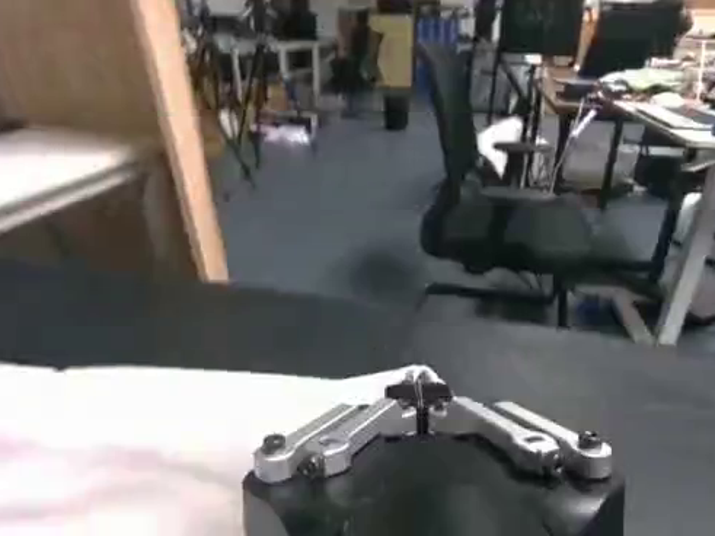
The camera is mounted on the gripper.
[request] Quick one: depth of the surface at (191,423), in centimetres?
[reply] approx. 32.2 cm
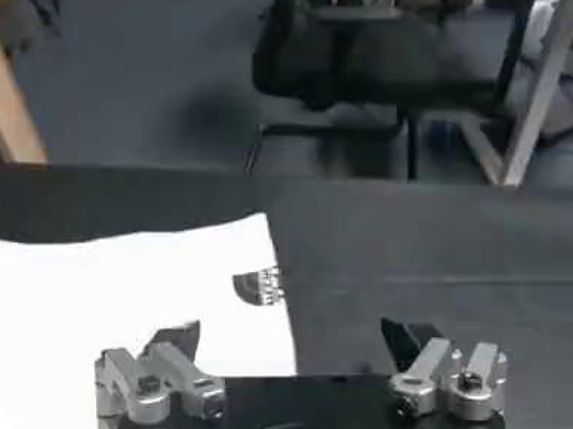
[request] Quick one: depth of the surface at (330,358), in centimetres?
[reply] approx. 23.9 cm
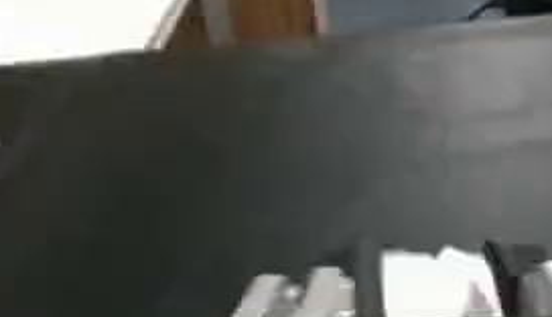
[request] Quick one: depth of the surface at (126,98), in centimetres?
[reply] approx. 46.7 cm
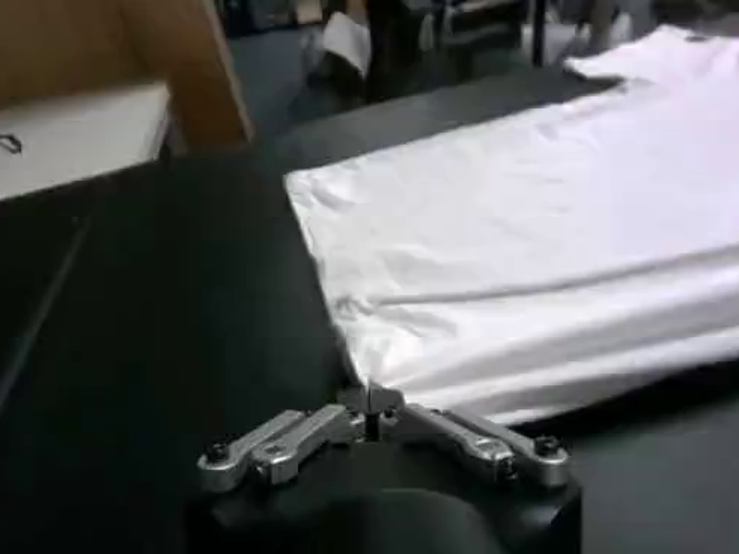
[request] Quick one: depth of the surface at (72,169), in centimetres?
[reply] approx. 66.6 cm
